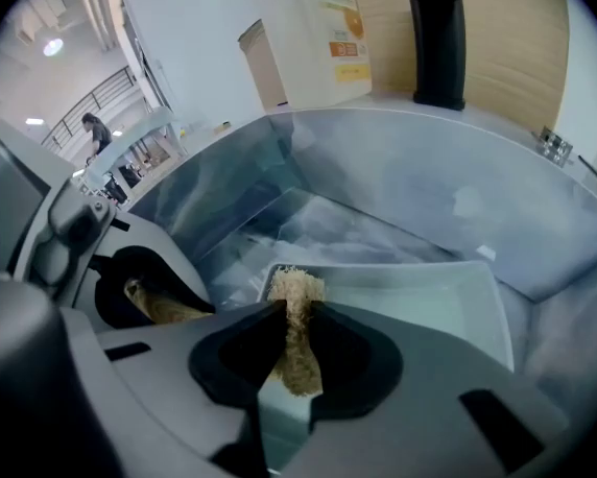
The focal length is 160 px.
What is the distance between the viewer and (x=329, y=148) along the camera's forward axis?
0.536 ft

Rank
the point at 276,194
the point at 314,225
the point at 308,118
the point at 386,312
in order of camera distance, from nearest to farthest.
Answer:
the point at 386,312 → the point at 308,118 → the point at 314,225 → the point at 276,194

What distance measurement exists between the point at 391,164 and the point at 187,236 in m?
0.263

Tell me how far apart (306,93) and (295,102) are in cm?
2.1

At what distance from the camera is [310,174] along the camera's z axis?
22.7cm

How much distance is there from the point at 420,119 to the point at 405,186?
64mm

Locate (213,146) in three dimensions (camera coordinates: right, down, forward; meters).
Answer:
(-0.108, -0.114, 0.165)

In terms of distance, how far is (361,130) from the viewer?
120mm

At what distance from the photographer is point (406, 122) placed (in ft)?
0.285

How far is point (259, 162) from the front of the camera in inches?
8.66

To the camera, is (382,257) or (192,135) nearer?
(382,257)

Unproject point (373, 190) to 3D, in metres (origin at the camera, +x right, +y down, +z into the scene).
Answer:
(0.085, -0.055, 0.164)

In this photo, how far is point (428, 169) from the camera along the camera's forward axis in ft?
0.331

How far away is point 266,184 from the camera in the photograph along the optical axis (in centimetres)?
24.8

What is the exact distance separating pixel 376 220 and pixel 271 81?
42.2 centimetres

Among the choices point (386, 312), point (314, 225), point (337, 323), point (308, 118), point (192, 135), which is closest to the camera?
point (337, 323)

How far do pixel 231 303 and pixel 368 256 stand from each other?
0.553 ft

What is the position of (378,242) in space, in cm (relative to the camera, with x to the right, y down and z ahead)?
(9.5, 0.5, 17.6)

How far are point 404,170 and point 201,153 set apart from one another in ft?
0.735

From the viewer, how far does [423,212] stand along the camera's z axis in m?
0.134

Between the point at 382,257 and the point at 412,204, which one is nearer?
the point at 412,204

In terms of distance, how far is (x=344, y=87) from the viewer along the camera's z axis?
11.1cm
